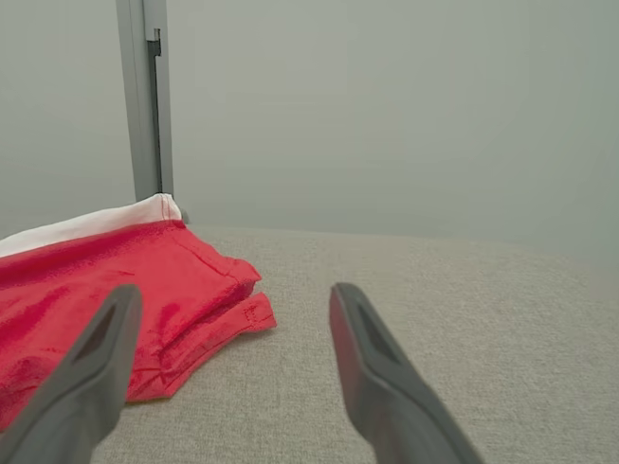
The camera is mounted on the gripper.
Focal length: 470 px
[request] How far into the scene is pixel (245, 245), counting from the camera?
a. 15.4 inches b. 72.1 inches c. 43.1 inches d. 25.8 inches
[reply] a. 15.4 inches
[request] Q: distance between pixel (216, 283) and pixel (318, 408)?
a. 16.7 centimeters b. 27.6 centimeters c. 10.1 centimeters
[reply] c. 10.1 centimeters
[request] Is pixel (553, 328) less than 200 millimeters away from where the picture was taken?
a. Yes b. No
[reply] b. No
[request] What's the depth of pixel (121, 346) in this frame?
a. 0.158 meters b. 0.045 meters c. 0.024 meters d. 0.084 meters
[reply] d. 0.084 meters
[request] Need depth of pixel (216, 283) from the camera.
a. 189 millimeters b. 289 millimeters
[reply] b. 289 millimeters
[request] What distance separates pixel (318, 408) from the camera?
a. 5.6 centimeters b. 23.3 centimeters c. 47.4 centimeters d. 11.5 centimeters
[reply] b. 23.3 centimeters
